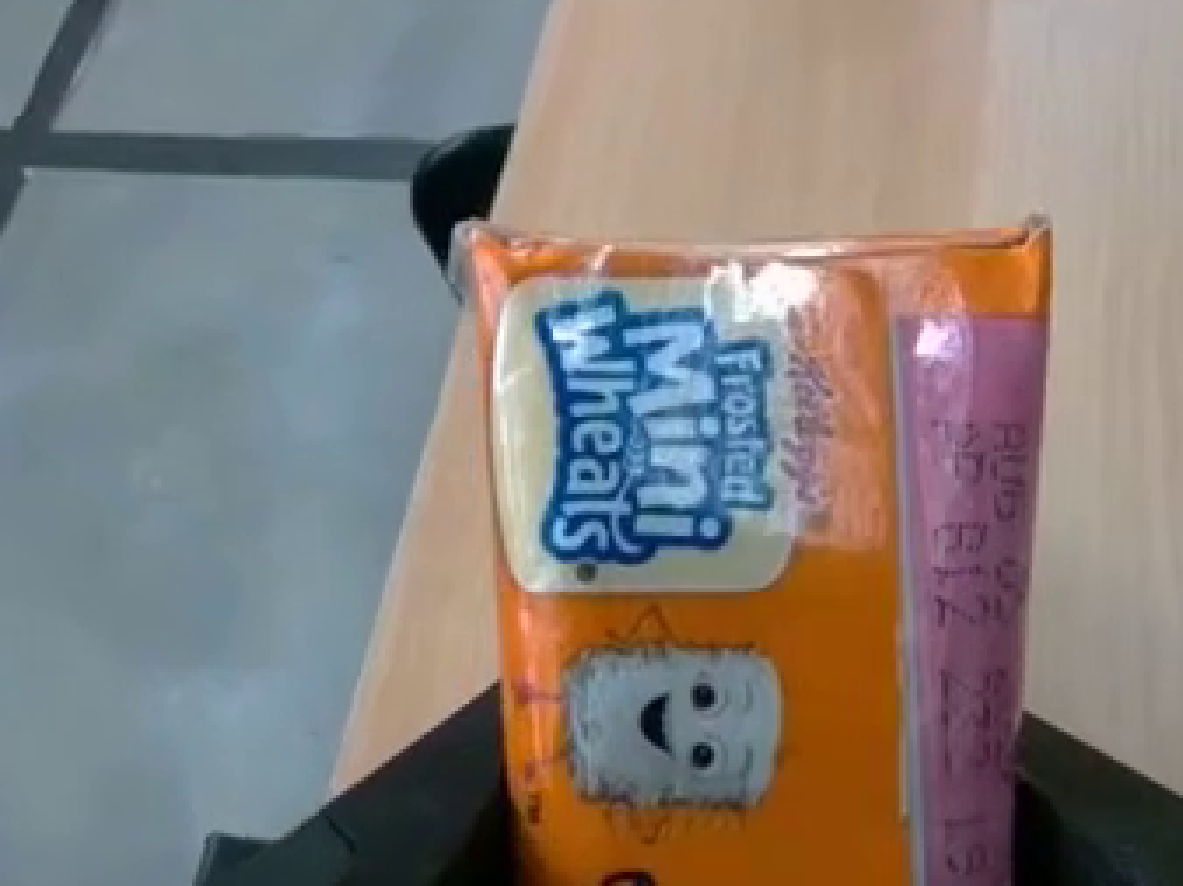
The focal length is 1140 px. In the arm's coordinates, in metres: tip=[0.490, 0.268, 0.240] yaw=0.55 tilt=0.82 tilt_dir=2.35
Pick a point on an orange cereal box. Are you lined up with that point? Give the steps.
Orange cereal box: pixel (764, 400)
Going straight down, the gripper lands at: (749, 730)
Offset right in the image: about 0.008 m
Offset up in the image: about 0.010 m
Image right, in the arm's axes = (cos(yaw), sin(yaw)) = (cos(0.55), sin(0.55)) = (0.853, 0.523)
Image up, in the arm's axes = (-sin(yaw), cos(yaw)) = (-0.523, 0.853)
Move = offset right * image right + offset up * image up = 0.008 * (0.853, 0.523) + 0.010 * (-0.523, 0.853) = (0.002, 0.013) m
Target = tip + move = (0.490, 0.268) + (0.002, 0.013) = (0.492, 0.281) m
Length of the move = sqrt(0.002^2 + 0.013^2) = 0.013 m
Lined up (within 0.02 m)? 0.013 < 0.02, so yes
